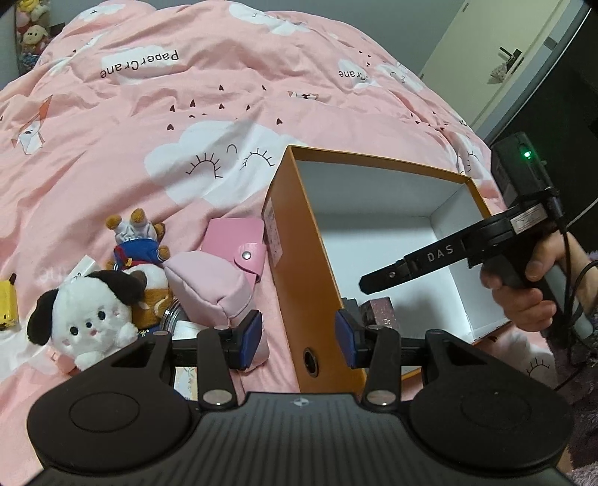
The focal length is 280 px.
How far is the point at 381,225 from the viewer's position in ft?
1.314

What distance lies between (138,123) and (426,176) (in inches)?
16.66

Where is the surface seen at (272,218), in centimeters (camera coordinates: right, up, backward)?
(-2.9, 3.3, -29.5)

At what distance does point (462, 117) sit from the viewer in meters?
1.849

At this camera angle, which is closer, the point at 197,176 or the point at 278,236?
the point at 278,236

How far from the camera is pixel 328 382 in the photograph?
0.197 meters

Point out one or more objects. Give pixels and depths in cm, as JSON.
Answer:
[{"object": "pink card holder", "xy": [239, 243], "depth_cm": 31.2}, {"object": "pink quilt", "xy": [157, 123], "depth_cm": 34.0}, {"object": "pale door", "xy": [497, 56], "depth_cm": 132.9}, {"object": "small dark box", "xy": [378, 312], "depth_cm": 22.3}, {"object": "pink pouch", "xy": [209, 288], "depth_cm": 18.6}, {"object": "orange box", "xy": [299, 283], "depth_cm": 23.8}]

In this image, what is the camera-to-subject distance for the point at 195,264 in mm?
208

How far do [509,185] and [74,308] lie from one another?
0.345m

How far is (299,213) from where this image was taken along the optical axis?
0.232 m

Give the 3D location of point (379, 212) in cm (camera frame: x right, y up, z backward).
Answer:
(11.7, 5.5, -39.8)

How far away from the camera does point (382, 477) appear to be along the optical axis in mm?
36

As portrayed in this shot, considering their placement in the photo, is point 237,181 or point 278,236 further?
point 237,181

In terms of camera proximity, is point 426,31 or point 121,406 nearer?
point 121,406

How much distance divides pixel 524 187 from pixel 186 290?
26.2 cm

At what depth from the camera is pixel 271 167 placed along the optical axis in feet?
1.339

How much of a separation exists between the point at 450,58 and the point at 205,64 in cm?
237.3

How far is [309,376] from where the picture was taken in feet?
0.748
